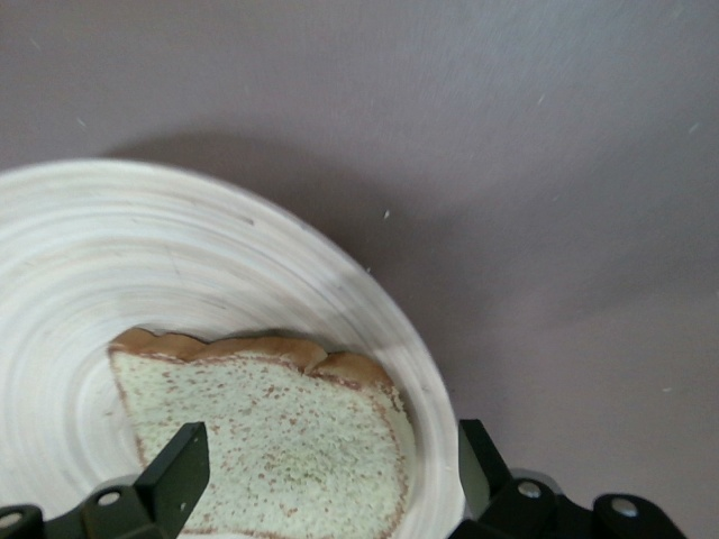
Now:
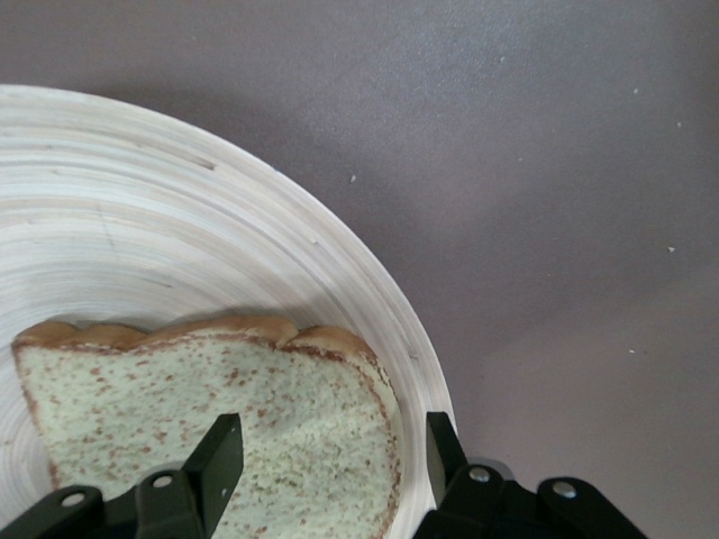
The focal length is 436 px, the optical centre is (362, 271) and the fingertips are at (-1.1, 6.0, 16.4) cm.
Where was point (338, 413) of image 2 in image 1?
[354, 431]
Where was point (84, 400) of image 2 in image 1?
[159, 394]
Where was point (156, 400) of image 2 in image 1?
[211, 401]
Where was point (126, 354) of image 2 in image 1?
[188, 364]
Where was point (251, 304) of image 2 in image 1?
[288, 327]
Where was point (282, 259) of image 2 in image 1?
[313, 296]
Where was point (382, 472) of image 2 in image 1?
[391, 483]
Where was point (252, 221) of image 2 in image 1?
[286, 264]
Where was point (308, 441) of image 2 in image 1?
[330, 449]
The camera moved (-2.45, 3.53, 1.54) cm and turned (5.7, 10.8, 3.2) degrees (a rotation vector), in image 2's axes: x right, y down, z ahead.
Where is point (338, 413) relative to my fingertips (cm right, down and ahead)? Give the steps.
Same point in image 1: (354, 431)
Lens distortion: small
With the camera's turn undone = (354, 431) rotated by (-5.7, -10.8, -3.2) degrees = (279, 489)
Parallax in y = 489 - 413 = 76 px
Pixels from centre = 489 - 271 = 218 px
Depth = (focal length * move down - pixels from centre * move ahead) / parallax = (436 * 3.53 - 218 * 1.54) / 76 = (1539.08 - 335.72) / 76 = 1203.36 / 76 = 15.8 cm
Right of the camera = (x - centre x) * depth / focal length = (338 - 362) * 15.8 / 436 = -0.9 cm
Down from the camera = (y - centre y) * depth / focal length = (413 - 271) * 15.8 / 436 = 5.1 cm
From the fingertips = (right, down, depth) - fingertips = (-0.9, 5.1, 15.8) - (-1.1, 6.0, 16.4) = (0.2, -0.9, -0.6) cm
Between the fingers? yes
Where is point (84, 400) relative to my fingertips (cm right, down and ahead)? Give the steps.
Same point in image 1: (159, 394)
Lens distortion: small
With the camera's turn undone = (159, 394) rotated by (-5.7, -10.8, -3.2) degrees = (47, 476)
Parallax in y = 476 - 400 = 76 px
Pixels from centre = 476 - 271 = 205 px
Depth = (focal length * move down - pixels from centre * move ahead) / parallax = (436 * 3.53 - 205 * 1.54) / 76 = (1539.08 - 315.7) / 76 = 1223.38 / 76 = 16.1 cm
Right of the camera = (x - centre x) * depth / focal length = (84 - 362) * 16.1 / 436 = -10.3 cm
Down from the camera = (y - centre y) * depth / focal length = (400 - 271) * 16.1 / 436 = 4.8 cm
From the fingertips = (right, down, depth) - fingertips = (-10.3, 4.8, 16.1) - (-1.1, 6.0, 16.4) = (-9.2, -1.2, -0.3) cm
Between the fingers? no
